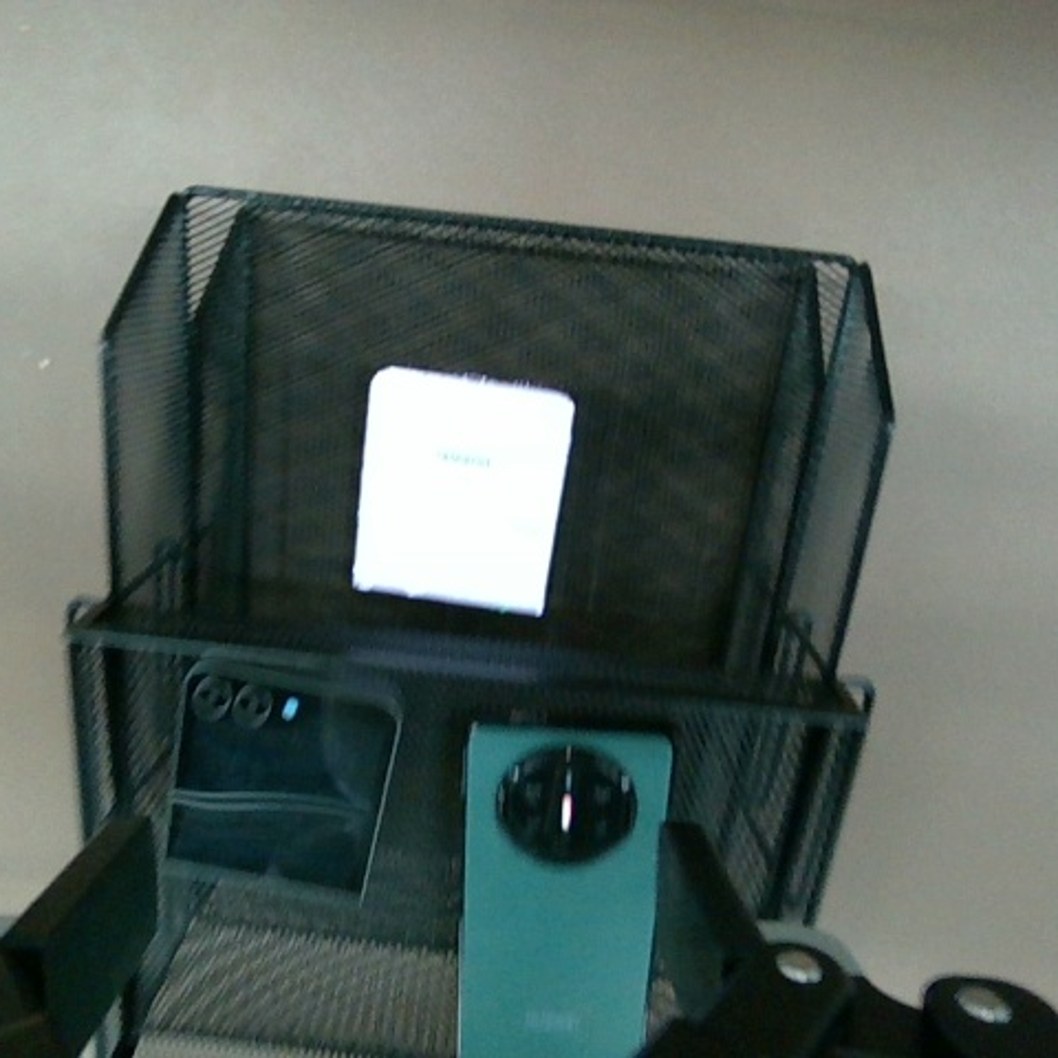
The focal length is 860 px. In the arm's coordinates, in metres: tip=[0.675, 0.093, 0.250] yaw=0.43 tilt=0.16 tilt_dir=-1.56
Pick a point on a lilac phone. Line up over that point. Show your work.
Lilac phone: pixel (461, 492)
Going straight down, the gripper lands at: (477, 521)
Error right in the image ~ -0.007 m
Error up in the image ~ 0.014 m
Image right, in the arm's axes = (cos(yaw), sin(yaw)) = (cos(0.43), sin(0.43)) = (0.909, 0.417)
Image up, in the arm's axes = (-sin(yaw), cos(yaw)) = (-0.417, 0.909)
Move = error right * image right + error up * image up = -0.007 * (0.909, 0.417) + 0.014 * (-0.417, 0.909) = (-0.012, 0.010) m
New position = tip + move = (0.675, 0.093) + (-0.012, 0.010) = (0.663, 0.103) m
Length of the move = sqrt((-0.012)**2 + 0.010**2) = 0.016 m
Lined up to begin with (within 0.02 m)? 0.016 < 0.02, so yes
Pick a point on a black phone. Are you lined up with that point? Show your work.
Black phone: pixel (285, 772)
Going straight down, the gripper lands at: (477, 521)
Error right in the image ~ -0.061 m
Error up in the image ~ -0.056 m
Image right, in the arm's axes = (cos(yaw), sin(yaw)) = (cos(0.43), sin(0.43)) = (0.909, 0.417)
Image up, in the arm's axes = (-sin(yaw), cos(yaw)) = (-0.417, 0.909)
Move = error right * image right + error up * image up = -0.061 * (0.909, 0.417) + (-0.056) * (-0.417, 0.909) = (-0.032, -0.076) m
New position = tip + move = (0.675, 0.093) + (-0.032, -0.076) = (0.643, 0.017) m
Length of the move = sqrt((-0.032)**2 + (-0.076)**2) = 0.082 m
Lined up (within 0.02 m)? 0.082 >= 0.02, so no
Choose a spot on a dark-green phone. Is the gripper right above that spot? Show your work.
Dark-green phone: pixel (565, 915)
Going straight down, the gripper lands at: (477, 521)
Error right in the image ~ 0.036 m
Error up in the image ~ -0.108 m
Image right, in the arm's axes = (cos(yaw), sin(yaw)) = (cos(0.43), sin(0.43)) = (0.909, 0.417)
Image up, in the arm's axes = (-sin(yaw), cos(yaw)) = (-0.417, 0.909)
Move = error right * image right + error up * image up = 0.036 * (0.909, 0.417) + (-0.108) * (-0.417, 0.909) = (0.078, -0.083) m
New position = tip + move = (0.675, 0.093) + (0.078, -0.083) = (0.753, 0.010) m
Length of the move = sqrt(0.078**2 + (-0.083)**2) = 0.114 m
Lined up (within 0.02 m)? 0.114 >= 0.02, so no
